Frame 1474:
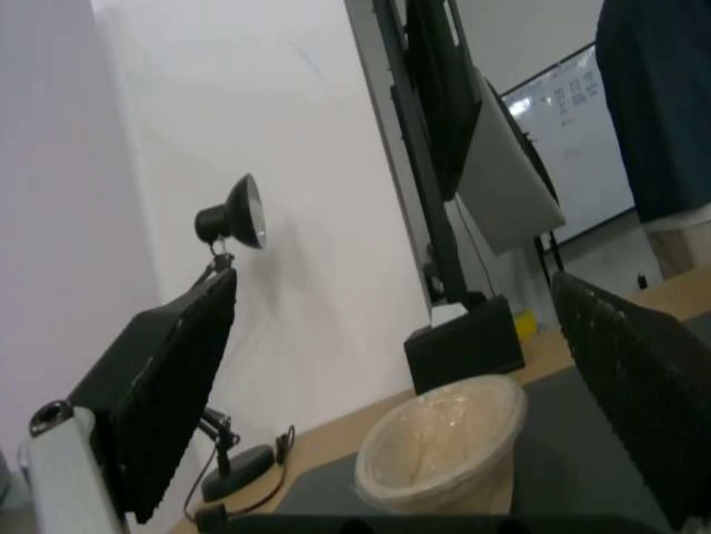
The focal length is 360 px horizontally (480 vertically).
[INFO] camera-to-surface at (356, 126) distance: 87.9cm
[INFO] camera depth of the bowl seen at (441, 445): 39.7cm
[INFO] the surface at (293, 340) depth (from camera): 93.8cm
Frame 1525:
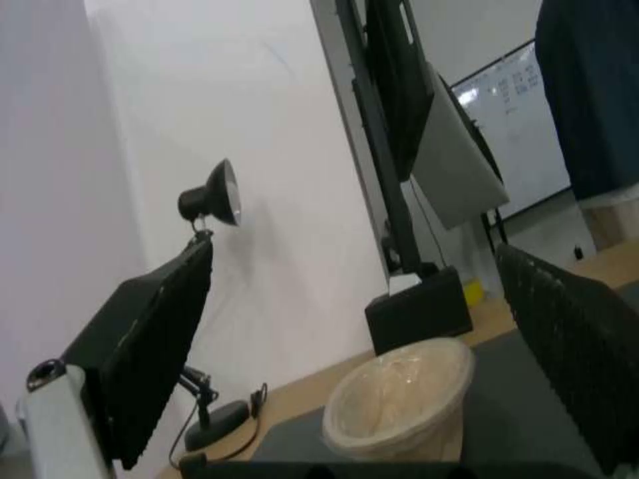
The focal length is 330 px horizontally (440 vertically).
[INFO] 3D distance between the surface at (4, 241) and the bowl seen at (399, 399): 96.9cm
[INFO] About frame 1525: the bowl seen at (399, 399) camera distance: 40.3cm
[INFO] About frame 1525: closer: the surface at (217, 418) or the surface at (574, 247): the surface at (217, 418)
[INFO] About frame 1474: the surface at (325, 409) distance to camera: 91.5cm
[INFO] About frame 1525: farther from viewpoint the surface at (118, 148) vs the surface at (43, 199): the surface at (118, 148)
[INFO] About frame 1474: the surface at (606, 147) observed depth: 233.3cm
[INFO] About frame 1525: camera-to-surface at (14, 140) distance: 83.8cm
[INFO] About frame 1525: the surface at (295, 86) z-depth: 89.8cm
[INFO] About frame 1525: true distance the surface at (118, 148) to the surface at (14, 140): 26.2cm
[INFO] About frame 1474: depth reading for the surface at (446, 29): 78.4cm
